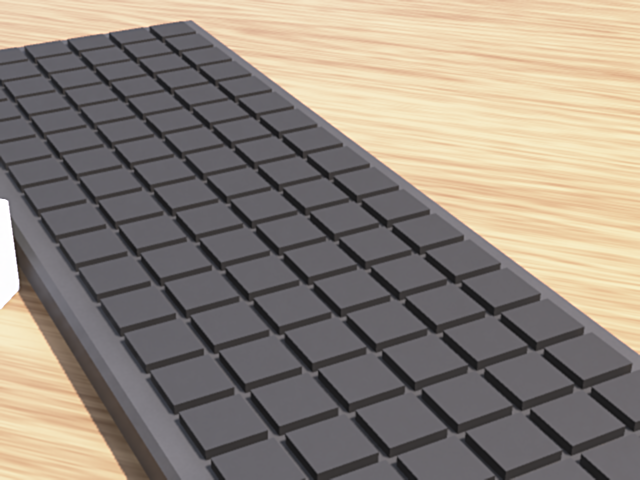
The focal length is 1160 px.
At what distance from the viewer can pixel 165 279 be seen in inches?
13.14

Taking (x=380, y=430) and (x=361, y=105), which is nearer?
(x=380, y=430)

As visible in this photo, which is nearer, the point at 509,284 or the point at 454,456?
the point at 454,456

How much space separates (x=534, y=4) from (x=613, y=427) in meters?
0.376

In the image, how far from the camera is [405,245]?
35.1cm

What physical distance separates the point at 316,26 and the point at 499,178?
0.594ft

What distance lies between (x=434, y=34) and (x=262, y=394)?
0.321 meters

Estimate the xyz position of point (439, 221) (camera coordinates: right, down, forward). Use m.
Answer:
(0.037, -0.006, 0.364)

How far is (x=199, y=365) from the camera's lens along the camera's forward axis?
0.296 meters

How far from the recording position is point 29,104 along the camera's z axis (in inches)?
17.40

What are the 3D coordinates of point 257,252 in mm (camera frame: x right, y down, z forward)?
(-19, 4, 346)

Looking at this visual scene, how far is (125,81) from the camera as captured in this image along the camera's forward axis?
18.25 inches

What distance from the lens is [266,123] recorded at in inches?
16.96

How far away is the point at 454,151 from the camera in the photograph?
17.70 inches

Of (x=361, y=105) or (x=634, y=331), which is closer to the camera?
(x=634, y=331)

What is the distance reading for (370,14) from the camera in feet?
1.942

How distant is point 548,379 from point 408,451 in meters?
0.044
